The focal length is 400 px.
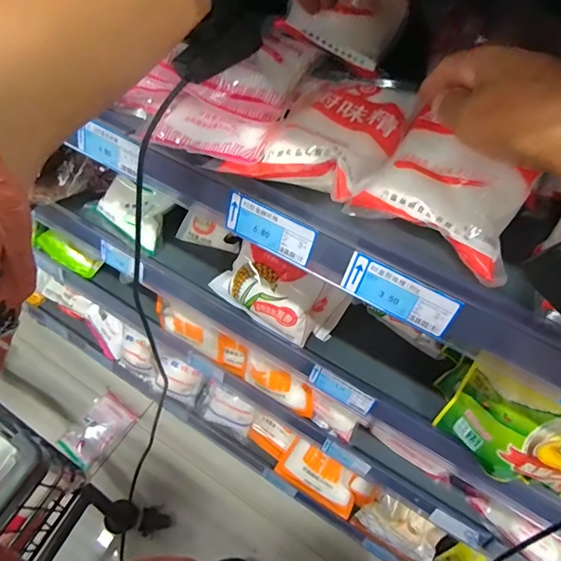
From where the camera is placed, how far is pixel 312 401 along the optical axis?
2.136 ft

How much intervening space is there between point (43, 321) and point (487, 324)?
108.3cm

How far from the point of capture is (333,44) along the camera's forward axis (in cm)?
42.4

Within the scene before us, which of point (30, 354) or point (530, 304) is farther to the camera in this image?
point (30, 354)

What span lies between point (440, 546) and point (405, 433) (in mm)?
289

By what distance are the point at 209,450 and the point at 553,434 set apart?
83.0 cm

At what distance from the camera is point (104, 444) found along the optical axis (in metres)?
1.027

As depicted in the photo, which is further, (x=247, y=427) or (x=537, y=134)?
(x=247, y=427)

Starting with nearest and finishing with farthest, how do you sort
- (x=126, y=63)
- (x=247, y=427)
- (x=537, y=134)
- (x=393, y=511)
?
1. (x=537, y=134)
2. (x=126, y=63)
3. (x=393, y=511)
4. (x=247, y=427)

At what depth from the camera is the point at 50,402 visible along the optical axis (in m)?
1.087

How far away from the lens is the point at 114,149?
395 mm

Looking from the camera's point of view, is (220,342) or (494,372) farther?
(220,342)

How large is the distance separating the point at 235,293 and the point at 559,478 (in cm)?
38.7

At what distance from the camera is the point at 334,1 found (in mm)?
393

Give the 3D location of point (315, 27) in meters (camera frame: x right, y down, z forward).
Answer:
(0.036, -0.259, 0.412)

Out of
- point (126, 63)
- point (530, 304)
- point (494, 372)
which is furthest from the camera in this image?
point (494, 372)

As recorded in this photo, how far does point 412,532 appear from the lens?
75.9 centimetres

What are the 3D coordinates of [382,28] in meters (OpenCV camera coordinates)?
(0.105, -0.259, 0.414)

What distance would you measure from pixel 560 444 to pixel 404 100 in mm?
336

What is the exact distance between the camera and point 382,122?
1.117 ft

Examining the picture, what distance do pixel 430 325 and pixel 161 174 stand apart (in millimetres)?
276

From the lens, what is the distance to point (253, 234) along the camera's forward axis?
0.356 metres

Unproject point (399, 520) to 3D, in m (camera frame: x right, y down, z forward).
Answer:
(0.227, 0.456, 0.767)
